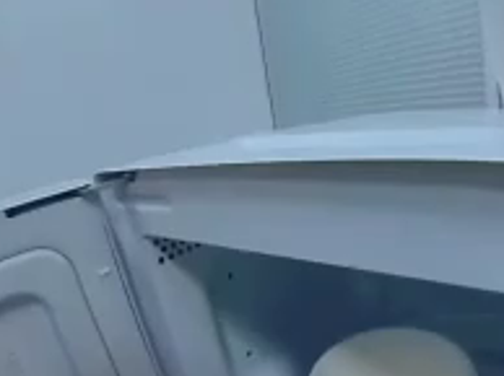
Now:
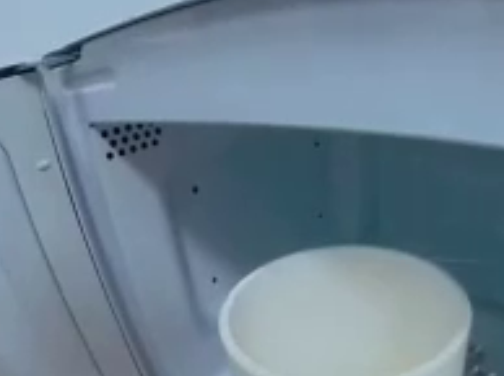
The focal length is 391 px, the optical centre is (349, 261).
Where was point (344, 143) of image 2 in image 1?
hidden
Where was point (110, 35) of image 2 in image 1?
[164, 172]
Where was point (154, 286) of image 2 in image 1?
[199, 366]
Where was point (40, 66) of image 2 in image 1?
[98, 186]
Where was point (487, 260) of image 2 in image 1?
[498, 314]
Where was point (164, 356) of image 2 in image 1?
out of view
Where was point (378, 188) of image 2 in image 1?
hidden
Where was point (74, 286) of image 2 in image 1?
[130, 371]
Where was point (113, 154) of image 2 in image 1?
[163, 258]
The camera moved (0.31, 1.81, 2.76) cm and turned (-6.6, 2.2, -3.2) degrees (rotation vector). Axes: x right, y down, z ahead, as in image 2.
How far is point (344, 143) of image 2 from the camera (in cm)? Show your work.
In image 1: hidden, so can't triangulate
Depth by eye ≈ 33.9 cm
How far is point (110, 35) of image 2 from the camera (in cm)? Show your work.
In image 1: (164, 172)
Lens distortion: too large to triangulate
Depth by eye ≈ 10.9 cm
